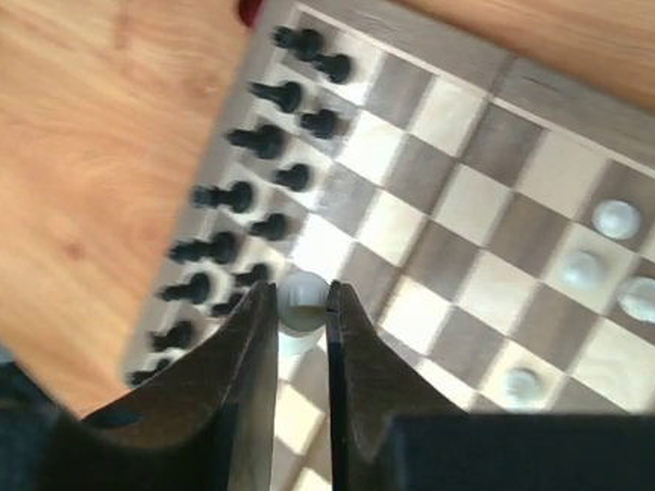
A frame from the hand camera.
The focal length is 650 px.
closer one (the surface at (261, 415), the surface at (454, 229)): surface at (261, 415)
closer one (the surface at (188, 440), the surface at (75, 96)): surface at (188, 440)
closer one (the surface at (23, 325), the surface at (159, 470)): surface at (159, 470)
